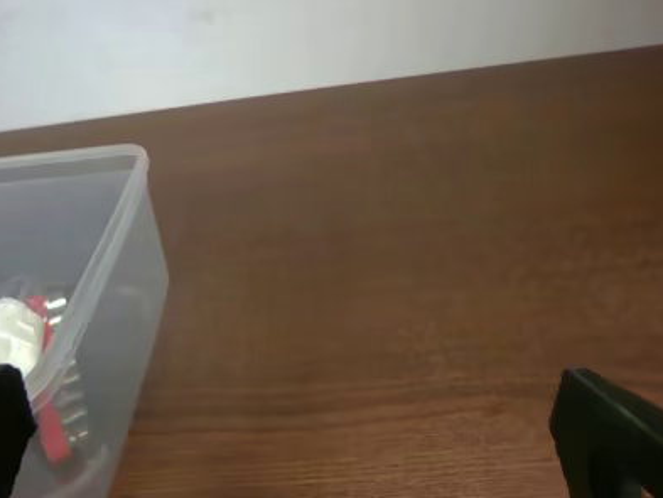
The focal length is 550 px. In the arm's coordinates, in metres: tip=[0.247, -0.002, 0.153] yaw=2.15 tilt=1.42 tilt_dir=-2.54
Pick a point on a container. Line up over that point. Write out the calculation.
Container: pixel (41, 216)
Going straight down, the gripper lands: below the picture
Gap right in the picture: about -0.177 m
Gap up in the picture: about 0.227 m
Picture right, in the arm's axes = (cos(yaw), sin(yaw)) = (cos(2.15), sin(2.15)) = (-0.547, 0.837)
Picture up, in the arm's axes = (-sin(yaw), cos(yaw)) = (-0.837, -0.547)
Move = gap right * picture right + gap up * picture up = -0.177 * (-0.547, 0.837) + 0.227 * (-0.837, -0.547) = (-0.093, -0.272) m
Target = tip + move = (0.247, -0.002) + (-0.093, -0.272) = (0.154, -0.274) m
Distance to move = sqrt((-0.093)^2 + (-0.272)^2) = 0.287 m
Already lined up (within 0.02 m)? 0.287 >= 0.02, so no
